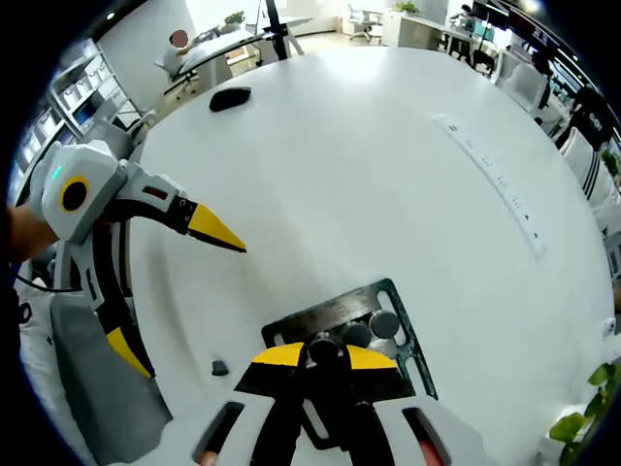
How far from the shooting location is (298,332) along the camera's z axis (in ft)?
0.466

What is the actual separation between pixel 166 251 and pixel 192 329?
0.373 feet

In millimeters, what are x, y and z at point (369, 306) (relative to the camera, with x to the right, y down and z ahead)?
(36, 44, 145)

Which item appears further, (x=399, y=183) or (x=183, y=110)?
(x=183, y=110)

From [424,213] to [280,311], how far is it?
191 millimetres

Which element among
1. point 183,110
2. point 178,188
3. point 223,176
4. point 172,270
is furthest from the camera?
point 183,110

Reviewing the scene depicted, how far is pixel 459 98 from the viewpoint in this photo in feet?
1.010

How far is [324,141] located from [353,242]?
0.507ft

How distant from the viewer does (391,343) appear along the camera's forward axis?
136mm

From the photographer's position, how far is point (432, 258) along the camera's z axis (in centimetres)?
19.8

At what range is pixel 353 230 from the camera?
214 millimetres

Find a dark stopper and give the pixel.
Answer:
[320,348]

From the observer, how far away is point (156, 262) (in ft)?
0.720

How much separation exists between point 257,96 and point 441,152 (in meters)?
0.361

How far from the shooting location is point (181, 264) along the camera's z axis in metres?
0.215

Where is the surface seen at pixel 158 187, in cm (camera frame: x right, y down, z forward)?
(-12.2, -4.5, 11.6)

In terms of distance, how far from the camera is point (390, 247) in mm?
206
